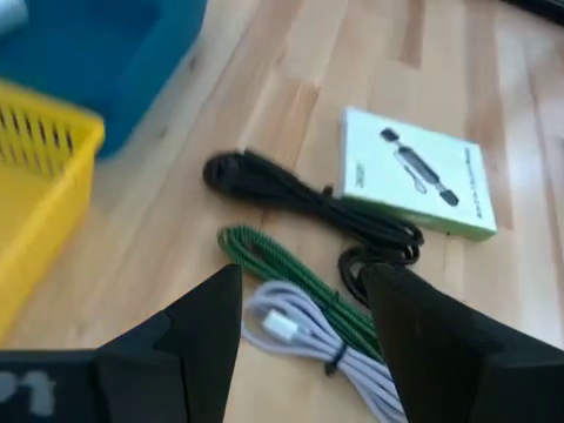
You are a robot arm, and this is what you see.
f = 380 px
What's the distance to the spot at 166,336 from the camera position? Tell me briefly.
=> The spot at 166,336 is at a depth of 2.5 in.
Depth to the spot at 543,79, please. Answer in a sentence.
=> Looking through the camera, the spot at 543,79 is about 17.1 in away.
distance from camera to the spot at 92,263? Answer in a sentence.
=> The distance from the camera to the spot at 92,263 is 8.0 in.
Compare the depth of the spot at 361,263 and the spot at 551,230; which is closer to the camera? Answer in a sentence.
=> From the camera's viewpoint, the closer of the spot at 361,263 and the spot at 551,230 is the spot at 361,263.
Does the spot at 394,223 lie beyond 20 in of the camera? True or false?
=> false
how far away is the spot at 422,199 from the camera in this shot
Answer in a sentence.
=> Looking through the camera, the spot at 422,199 is about 10.6 in away.
